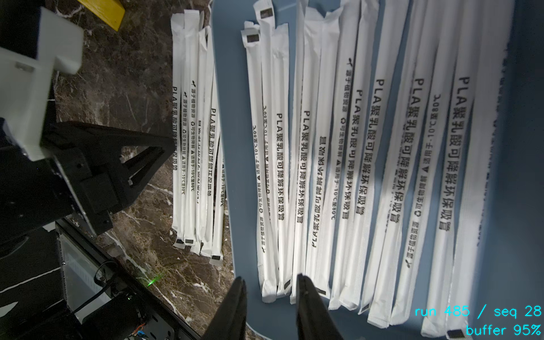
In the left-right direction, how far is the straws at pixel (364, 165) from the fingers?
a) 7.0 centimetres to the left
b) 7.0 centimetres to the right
b
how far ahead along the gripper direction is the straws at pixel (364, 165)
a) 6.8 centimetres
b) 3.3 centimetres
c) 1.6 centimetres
a
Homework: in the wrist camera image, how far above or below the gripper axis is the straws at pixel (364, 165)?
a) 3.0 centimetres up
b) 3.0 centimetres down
a
